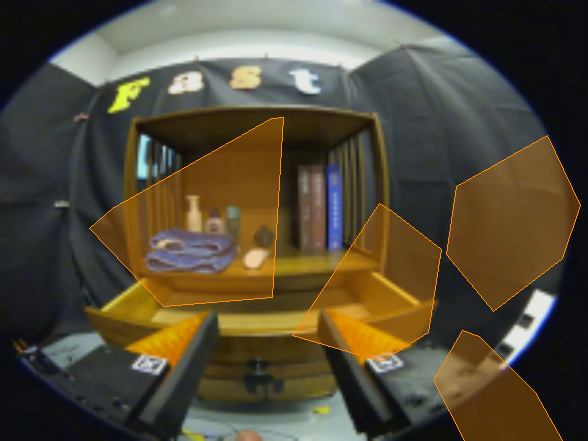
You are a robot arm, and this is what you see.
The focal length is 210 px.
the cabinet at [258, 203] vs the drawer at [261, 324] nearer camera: drawer
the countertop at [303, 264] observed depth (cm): 44.9
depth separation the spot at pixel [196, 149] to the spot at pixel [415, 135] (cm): 21.9
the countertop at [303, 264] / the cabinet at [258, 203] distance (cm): 34.9
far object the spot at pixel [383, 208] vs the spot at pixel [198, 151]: spot at pixel [198, 151]
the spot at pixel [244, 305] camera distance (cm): 44.0
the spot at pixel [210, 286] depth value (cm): 48.6
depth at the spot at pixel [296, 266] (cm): 43.3
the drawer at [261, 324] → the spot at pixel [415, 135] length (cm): 107.0
